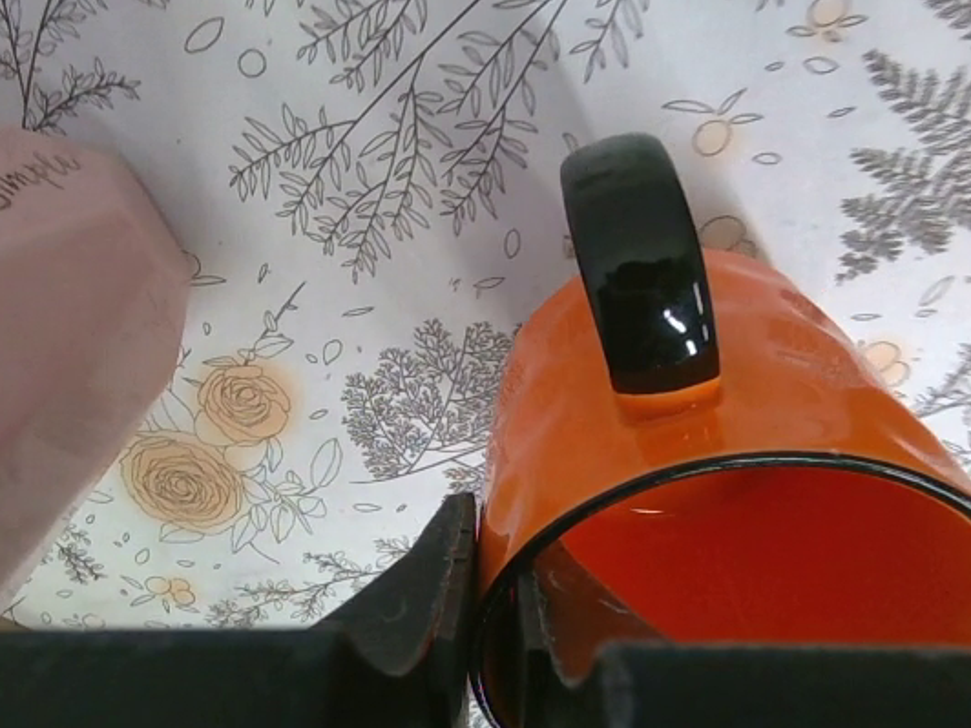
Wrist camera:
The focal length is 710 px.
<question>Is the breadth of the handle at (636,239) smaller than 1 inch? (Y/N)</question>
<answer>Y</answer>
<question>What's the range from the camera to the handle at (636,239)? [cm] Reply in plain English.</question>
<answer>In camera coordinates, the handle at (636,239) has a depth of 8.7 centimetres.</answer>
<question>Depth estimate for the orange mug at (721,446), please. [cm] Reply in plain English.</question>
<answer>From where the picture was taken, the orange mug at (721,446) is about 9.1 centimetres away.</answer>
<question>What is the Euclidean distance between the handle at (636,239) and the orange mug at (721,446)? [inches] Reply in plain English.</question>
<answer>The handle at (636,239) and the orange mug at (721,446) sit about 1.1 inches from each other.</answer>
